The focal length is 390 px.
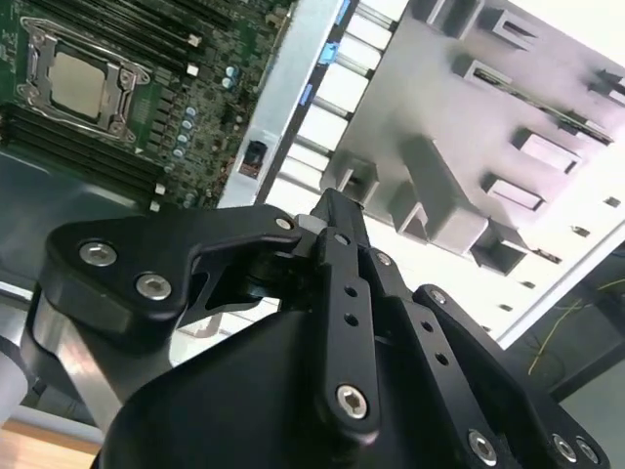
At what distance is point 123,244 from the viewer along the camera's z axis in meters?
0.080

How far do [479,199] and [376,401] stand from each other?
0.351 metres

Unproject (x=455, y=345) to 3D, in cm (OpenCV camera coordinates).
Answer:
(4.1, 3.2, 10.9)

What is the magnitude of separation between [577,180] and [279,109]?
1.097ft

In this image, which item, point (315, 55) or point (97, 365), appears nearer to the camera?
point (97, 365)

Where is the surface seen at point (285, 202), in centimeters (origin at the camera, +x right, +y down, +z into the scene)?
(-2.6, -3.0, 39.7)

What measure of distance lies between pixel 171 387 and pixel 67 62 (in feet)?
1.122

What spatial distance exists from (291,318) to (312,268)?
0.085 feet

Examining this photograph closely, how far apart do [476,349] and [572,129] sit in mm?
302

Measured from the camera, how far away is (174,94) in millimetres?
323

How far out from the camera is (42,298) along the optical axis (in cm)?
7.6

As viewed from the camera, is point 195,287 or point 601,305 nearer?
point 195,287

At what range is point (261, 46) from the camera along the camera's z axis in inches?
11.95

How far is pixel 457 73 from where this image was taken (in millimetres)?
317

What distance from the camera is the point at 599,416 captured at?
161.0 centimetres

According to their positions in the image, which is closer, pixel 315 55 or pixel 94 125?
pixel 315 55

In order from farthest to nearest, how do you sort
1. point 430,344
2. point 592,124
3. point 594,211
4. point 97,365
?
point 594,211, point 592,124, point 430,344, point 97,365

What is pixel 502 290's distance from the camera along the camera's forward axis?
0.447m

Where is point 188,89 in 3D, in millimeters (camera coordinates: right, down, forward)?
(-102, -119, 322)

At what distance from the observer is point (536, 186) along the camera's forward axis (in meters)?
0.366

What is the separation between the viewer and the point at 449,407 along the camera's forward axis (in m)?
0.071

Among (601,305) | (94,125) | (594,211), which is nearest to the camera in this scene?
(94,125)

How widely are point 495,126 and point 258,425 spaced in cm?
34.8
